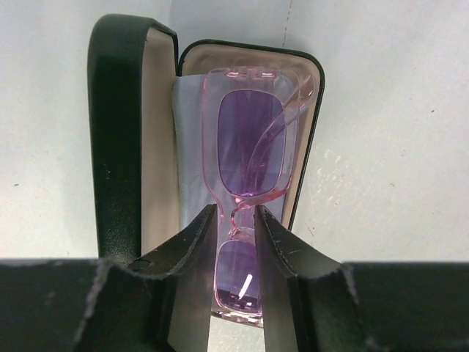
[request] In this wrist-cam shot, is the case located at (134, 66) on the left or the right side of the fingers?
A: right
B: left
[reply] B
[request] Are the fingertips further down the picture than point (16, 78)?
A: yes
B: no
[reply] A
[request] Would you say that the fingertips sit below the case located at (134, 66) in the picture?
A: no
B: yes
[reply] B
